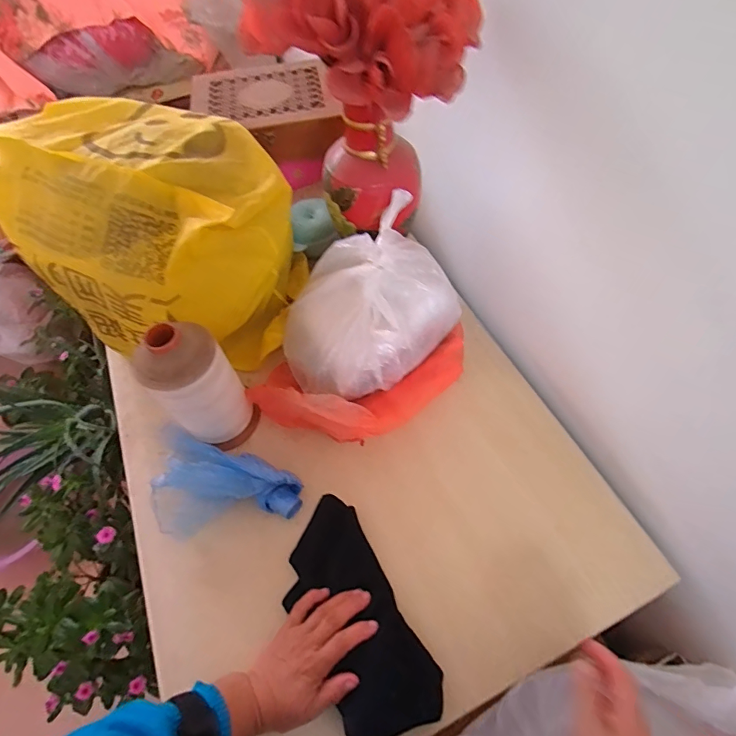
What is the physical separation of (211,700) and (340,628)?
0.14 m

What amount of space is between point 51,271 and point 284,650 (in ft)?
1.83

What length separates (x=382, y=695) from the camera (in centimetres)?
44.3

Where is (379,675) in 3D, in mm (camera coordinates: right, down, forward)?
(12, 321, 450)

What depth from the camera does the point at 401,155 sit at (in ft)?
2.04

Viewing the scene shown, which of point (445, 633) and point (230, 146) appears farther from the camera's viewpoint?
point (230, 146)

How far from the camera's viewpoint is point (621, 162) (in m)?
0.61

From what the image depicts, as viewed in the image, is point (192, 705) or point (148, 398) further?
point (148, 398)

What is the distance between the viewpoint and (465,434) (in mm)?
593

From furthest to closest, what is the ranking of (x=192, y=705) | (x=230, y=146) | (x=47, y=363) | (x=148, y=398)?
(x=47, y=363), (x=148, y=398), (x=230, y=146), (x=192, y=705)

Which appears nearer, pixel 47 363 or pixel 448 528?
pixel 448 528

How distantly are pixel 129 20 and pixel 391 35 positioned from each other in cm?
116.0

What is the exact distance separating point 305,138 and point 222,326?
45.9cm

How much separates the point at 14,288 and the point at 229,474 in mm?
1409

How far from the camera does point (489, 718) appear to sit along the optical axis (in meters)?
0.55

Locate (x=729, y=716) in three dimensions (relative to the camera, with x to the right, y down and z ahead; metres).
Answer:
(0.395, 0.381, 0.472)

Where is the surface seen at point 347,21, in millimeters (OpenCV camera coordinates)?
(-20, -328, 408)

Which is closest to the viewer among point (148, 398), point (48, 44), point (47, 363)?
point (148, 398)

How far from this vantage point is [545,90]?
2.115ft

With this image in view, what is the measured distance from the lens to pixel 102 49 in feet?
3.88

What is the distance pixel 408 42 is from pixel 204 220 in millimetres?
278

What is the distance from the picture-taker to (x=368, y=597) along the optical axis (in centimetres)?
49.7

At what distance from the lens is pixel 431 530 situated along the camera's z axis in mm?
566
